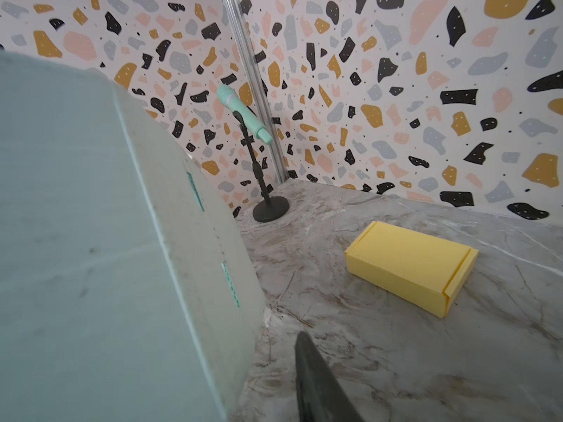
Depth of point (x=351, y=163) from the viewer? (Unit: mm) 693mm
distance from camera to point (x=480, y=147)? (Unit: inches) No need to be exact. 19in
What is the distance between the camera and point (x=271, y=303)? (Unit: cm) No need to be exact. 45cm
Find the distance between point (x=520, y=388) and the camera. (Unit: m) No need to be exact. 0.28m
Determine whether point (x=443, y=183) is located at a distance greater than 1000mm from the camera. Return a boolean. false
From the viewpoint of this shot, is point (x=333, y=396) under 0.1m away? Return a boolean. true
